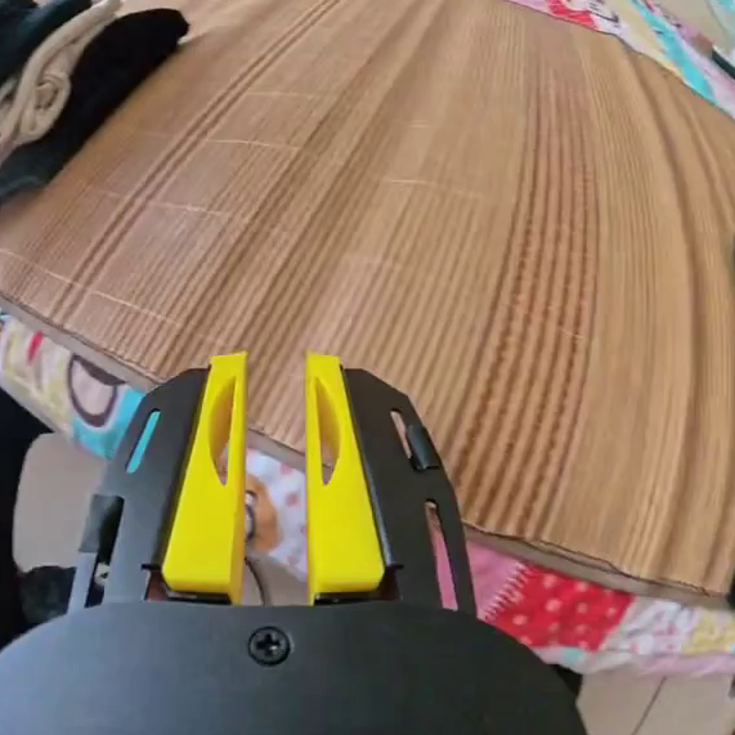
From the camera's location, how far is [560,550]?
0.183m

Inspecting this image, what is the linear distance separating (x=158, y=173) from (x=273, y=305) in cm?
18.8

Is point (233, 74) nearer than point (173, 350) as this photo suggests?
No

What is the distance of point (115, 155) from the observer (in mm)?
268

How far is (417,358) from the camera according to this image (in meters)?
0.213

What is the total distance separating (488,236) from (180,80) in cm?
39.3

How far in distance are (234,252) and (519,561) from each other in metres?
0.265

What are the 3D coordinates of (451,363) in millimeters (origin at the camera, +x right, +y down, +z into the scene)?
(49, -2, 213)

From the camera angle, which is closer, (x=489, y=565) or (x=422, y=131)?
(x=489, y=565)

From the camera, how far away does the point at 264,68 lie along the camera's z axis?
312mm

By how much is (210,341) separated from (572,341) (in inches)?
9.12

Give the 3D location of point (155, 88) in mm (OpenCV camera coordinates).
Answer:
(-233, -349, 308)

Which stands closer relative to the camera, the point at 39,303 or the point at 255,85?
the point at 39,303

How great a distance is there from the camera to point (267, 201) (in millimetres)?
248

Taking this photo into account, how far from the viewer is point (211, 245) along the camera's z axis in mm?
234

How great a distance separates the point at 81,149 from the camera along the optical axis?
275 millimetres

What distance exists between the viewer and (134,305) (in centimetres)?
21.7

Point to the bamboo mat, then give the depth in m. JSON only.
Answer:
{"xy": [449, 227], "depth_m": 0.246}
